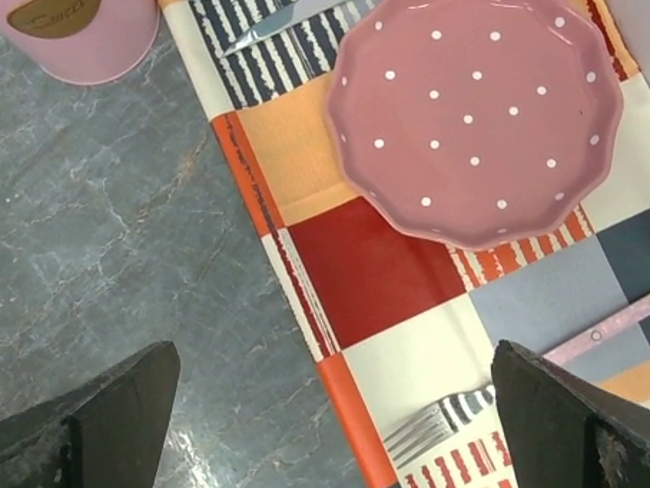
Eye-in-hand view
In this picture, how far from the camera is the point at (99, 331)? I need it in metres. Answer in JSON.
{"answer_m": 0.399}
How far away does the point at (594, 106) sit from the point where this was shot? I need it in metres. Answer in JSON.
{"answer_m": 0.382}
Depth estimate for the point at (43, 22), please. I need it in metres. Answer in JSON.
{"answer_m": 0.346}
How far into the scene is the point at (0, 223), counting from the camera? I need it in metres. Answer in JSON.
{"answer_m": 0.417}
What depth would a depth sensor at the camera report for the point at (36, 67)? I need it in metres. Answer in JSON.
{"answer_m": 0.434}
what depth is the point at (564, 362) at
I need it in metres. Answer in JSON.
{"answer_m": 0.362}
